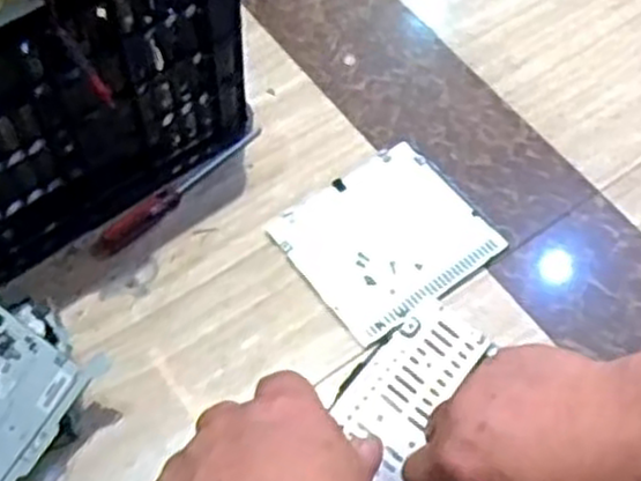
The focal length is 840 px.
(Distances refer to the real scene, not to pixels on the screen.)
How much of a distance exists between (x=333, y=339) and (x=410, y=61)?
13.45 inches

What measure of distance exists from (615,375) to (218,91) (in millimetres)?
532

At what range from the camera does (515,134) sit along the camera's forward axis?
0.88m

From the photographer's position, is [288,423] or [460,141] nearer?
[288,423]

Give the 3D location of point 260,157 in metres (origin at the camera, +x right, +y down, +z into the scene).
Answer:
(-0.062, -0.085, 0.868)

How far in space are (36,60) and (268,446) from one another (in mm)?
445

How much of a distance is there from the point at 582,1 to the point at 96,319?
0.66 metres

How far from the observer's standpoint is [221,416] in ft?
1.02

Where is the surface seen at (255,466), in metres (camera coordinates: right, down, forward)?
(-0.021, 0.073, 0.271)

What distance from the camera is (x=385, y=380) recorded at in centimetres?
53.8

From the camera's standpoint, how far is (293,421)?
296 mm

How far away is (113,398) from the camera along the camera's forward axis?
737 mm

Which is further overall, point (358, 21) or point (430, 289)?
point (358, 21)

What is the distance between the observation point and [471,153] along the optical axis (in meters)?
0.87

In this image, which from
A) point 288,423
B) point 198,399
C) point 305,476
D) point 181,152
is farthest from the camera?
point 181,152

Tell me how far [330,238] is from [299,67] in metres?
0.22

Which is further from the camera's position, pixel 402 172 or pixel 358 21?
pixel 358 21

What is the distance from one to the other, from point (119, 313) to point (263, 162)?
213 millimetres

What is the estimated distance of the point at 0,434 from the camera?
0.68 metres

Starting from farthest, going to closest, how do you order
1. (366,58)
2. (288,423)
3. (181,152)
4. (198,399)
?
(366,58) > (181,152) > (198,399) > (288,423)

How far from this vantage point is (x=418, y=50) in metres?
0.94

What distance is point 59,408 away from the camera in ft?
2.21

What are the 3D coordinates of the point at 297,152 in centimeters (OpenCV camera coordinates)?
(-2.4, -9.1, 87.1)
